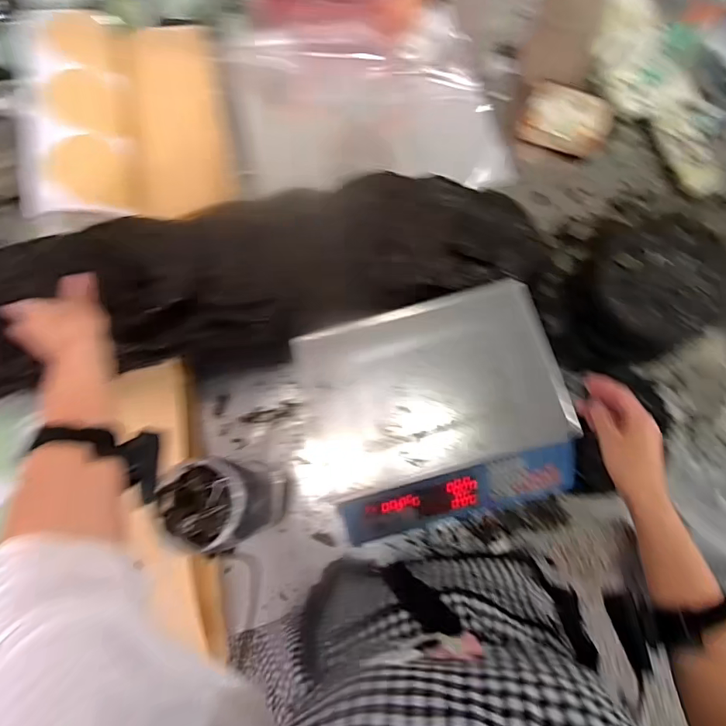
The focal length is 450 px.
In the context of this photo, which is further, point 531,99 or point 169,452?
point 531,99

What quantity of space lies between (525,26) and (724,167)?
0.598 meters

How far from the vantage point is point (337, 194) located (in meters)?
0.679

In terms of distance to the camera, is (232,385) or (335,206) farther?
(232,385)

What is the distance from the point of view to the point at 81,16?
896mm

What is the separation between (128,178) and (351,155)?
46.4cm

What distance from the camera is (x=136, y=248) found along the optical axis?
634 mm

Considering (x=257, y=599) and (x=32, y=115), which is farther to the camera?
(x=32, y=115)

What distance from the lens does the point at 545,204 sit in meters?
0.845

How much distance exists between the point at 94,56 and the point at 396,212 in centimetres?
73.4

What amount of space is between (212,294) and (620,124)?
93.8cm

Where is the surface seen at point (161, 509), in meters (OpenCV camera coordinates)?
(-0.268, 0.196, 0.630)

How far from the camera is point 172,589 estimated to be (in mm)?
668

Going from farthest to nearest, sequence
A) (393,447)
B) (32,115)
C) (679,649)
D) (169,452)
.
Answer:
(32,115)
(169,452)
(393,447)
(679,649)

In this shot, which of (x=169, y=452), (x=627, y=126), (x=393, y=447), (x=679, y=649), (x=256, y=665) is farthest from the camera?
(x=627, y=126)

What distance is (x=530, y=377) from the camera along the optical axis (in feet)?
2.016

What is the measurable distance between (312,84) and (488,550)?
0.997m

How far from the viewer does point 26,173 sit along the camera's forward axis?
78.6 centimetres

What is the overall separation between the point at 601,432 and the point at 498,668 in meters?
0.277

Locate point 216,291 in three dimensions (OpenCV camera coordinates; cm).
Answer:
(-19.6, -9.8, 60.7)

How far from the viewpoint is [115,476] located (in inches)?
16.17

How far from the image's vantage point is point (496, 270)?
701 mm

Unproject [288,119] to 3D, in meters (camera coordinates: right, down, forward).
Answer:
(-0.166, -0.551, 0.990)
